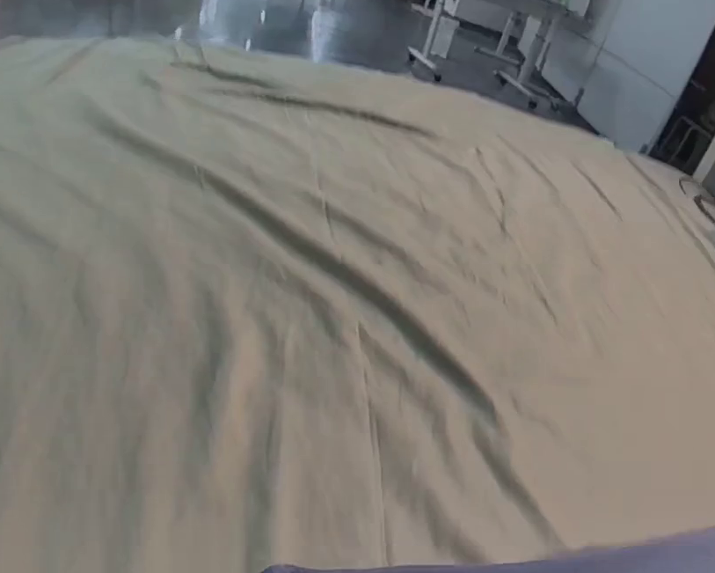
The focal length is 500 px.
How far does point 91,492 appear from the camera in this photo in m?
0.21

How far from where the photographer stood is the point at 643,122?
2.75 meters

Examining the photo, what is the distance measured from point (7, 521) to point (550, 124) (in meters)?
1.13

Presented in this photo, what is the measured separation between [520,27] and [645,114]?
7.767 feet

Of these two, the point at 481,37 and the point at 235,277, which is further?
the point at 481,37

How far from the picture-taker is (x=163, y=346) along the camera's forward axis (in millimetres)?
298

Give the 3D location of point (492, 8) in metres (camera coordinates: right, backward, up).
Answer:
(1.591, -5.112, 3.177)

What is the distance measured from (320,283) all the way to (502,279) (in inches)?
7.36

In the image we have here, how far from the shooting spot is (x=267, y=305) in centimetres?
35.0

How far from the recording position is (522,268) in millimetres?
497

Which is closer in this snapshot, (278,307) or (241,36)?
(278,307)

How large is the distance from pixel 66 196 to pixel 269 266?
202mm

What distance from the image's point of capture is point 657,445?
363 millimetres

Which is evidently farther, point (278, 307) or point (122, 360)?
point (278, 307)

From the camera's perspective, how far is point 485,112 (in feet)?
3.02

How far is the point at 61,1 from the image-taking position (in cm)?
339.9

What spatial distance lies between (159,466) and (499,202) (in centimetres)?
50.3

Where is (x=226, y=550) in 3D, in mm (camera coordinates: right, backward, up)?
(-62, -212, -127)

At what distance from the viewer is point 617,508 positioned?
0.988 ft

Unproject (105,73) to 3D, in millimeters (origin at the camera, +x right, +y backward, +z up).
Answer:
(-365, -664, 342)

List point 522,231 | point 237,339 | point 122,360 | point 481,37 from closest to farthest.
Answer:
point 122,360
point 237,339
point 522,231
point 481,37

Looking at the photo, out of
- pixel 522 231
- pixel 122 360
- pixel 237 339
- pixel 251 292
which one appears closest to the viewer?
pixel 122 360

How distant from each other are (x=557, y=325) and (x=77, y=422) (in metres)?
0.40
